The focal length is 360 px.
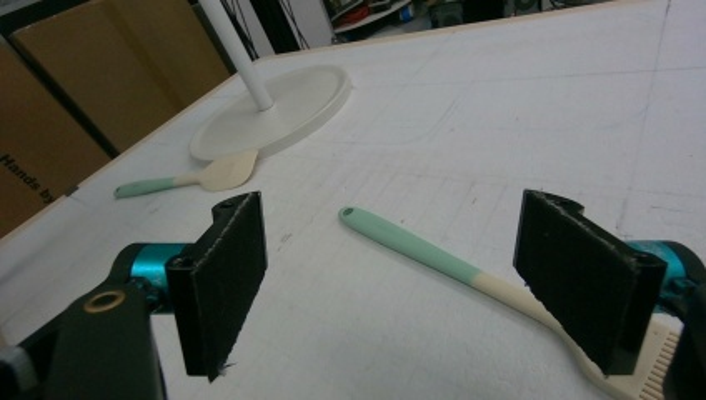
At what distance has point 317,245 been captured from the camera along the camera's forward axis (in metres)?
0.236

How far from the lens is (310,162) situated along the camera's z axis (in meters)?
0.321

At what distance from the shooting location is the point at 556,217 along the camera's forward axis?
84 millimetres

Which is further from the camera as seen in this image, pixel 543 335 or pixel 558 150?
pixel 558 150

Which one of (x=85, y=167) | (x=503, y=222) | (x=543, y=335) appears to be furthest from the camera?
(x=85, y=167)

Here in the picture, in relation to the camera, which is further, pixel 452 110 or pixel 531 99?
pixel 452 110

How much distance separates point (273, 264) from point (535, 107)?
8.53 inches

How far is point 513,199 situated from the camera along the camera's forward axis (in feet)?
0.677

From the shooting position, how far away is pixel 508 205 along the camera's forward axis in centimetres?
20.3

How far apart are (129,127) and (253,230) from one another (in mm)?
2018

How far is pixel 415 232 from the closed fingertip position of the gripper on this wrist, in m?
0.106

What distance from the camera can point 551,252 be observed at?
0.283ft

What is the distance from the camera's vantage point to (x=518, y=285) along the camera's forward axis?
0.166 meters

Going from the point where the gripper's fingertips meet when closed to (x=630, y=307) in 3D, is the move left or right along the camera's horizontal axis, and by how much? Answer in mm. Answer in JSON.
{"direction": "right", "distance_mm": 41}

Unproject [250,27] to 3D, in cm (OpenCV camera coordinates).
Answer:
(-44.0, -73.5, 154.3)

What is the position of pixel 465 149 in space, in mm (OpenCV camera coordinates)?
(79, -35, 256)

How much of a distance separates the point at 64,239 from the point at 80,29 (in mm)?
1668

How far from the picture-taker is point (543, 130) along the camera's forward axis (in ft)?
0.792

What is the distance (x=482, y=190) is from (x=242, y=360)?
0.546 ft

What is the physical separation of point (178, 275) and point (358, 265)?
150 mm

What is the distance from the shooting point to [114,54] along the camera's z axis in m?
1.669

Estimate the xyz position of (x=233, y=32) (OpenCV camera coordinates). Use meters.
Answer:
(-0.129, -0.180, 0.388)

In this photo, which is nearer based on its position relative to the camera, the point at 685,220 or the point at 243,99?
the point at 685,220

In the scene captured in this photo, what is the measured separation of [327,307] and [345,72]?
1.037 ft

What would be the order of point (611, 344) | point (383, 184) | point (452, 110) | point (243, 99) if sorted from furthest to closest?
point (243, 99) → point (452, 110) → point (383, 184) → point (611, 344)

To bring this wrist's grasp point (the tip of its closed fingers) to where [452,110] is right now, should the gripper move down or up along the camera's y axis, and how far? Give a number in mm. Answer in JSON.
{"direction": "up", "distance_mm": 80}

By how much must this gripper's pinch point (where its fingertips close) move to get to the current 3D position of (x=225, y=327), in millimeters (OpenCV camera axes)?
(-36, 21, -36)
